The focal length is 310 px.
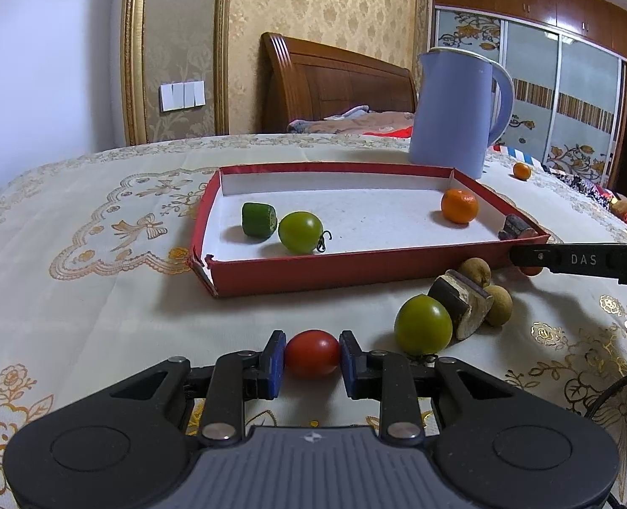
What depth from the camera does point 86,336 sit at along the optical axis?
0.525 ft

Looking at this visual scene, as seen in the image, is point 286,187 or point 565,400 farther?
point 286,187

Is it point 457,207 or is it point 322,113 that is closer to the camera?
point 457,207

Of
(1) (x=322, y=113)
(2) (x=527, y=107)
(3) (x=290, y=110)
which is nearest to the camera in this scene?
(3) (x=290, y=110)

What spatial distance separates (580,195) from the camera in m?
0.563

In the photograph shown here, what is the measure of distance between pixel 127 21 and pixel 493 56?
11.687ft

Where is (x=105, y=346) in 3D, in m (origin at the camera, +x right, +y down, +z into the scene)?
(-0.127, 0.055, 0.156)

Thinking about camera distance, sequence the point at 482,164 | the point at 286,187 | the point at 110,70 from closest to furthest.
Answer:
the point at 286,187, the point at 482,164, the point at 110,70

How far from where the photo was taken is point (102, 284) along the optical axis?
206 mm

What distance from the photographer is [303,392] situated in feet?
0.482

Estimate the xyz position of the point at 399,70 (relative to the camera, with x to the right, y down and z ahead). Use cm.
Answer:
(68.0, -146.9, 214.8)

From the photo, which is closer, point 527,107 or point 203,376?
point 203,376

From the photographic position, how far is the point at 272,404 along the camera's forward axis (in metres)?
0.140

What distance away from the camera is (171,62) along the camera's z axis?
0.792 metres

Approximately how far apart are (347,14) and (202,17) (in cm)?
109.4

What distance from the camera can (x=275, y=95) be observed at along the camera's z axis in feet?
3.925

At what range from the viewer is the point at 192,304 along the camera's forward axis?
0.649 ft

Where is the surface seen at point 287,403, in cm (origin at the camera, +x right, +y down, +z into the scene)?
(-1.3, 7.2, 14.1)

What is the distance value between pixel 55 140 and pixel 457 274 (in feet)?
3.329

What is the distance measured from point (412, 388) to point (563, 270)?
0.160m

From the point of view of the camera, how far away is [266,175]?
1.154 feet

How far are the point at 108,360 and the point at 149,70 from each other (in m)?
0.941

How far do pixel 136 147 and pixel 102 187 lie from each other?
261 mm
